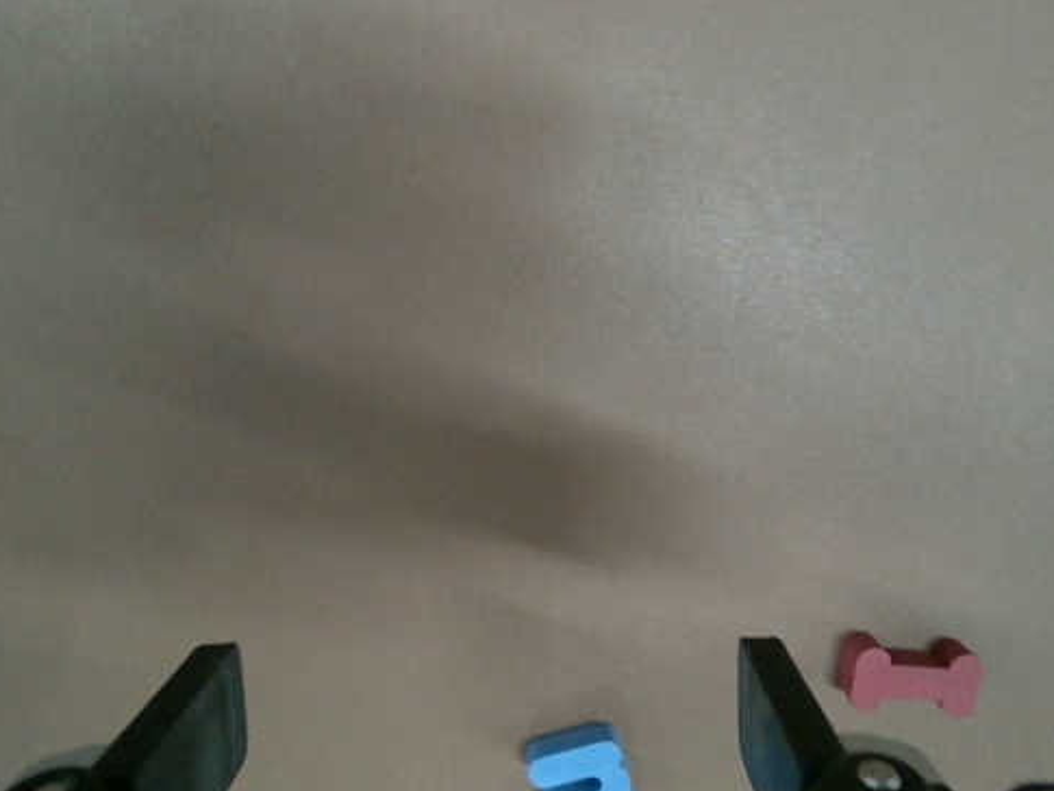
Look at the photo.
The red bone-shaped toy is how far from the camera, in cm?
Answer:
The camera is 20.6 cm from the red bone-shaped toy.
